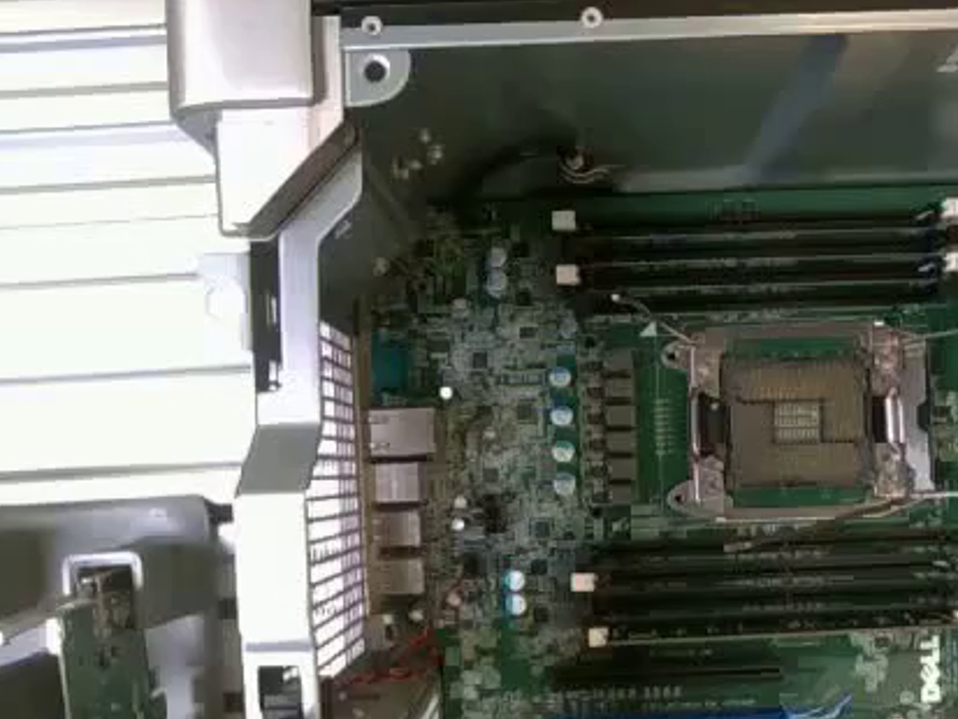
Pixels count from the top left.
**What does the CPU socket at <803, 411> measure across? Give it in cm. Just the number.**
8.6

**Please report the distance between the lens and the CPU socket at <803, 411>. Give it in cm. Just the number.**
35.3

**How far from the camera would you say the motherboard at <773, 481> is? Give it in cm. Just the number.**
35.2

